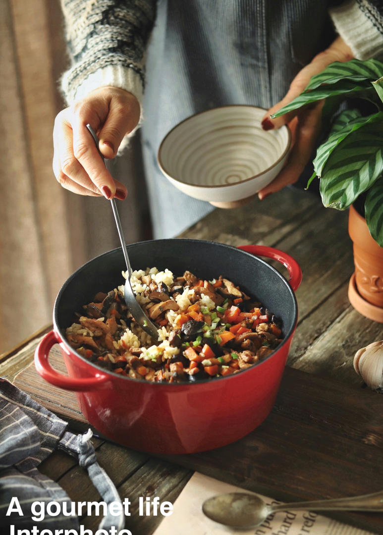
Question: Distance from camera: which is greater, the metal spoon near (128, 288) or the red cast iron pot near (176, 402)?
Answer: The metal spoon.

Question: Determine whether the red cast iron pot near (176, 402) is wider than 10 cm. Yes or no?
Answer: Yes.

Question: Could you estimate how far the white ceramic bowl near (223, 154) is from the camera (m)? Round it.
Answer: 0.95 m.

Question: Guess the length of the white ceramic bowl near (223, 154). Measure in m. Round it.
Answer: 0.16 m.

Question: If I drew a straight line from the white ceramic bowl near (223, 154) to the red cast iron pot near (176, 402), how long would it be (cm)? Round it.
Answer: 40 cm.

